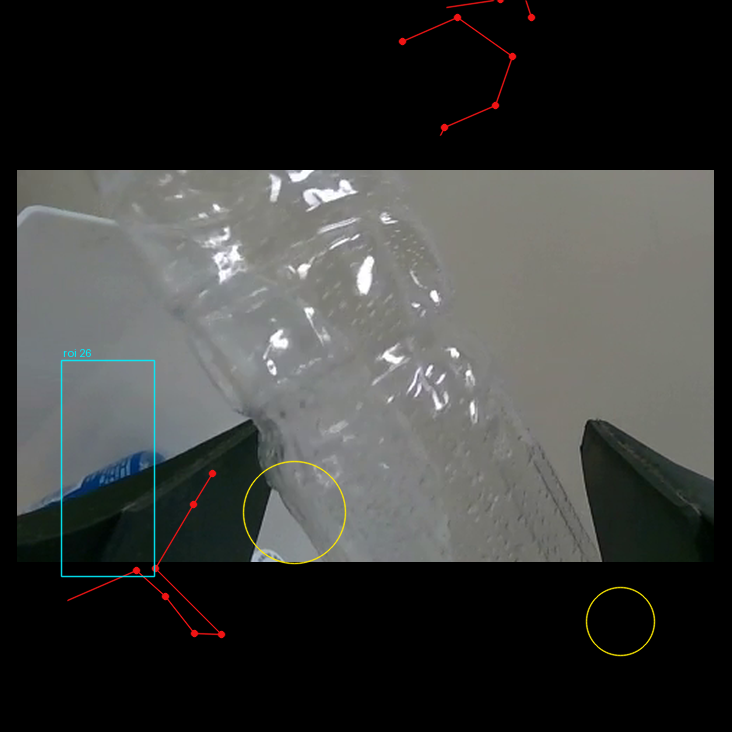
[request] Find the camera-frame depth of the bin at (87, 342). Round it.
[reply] 26 centimetres.
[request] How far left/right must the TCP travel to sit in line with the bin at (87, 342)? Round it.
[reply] 16 centimetres left.
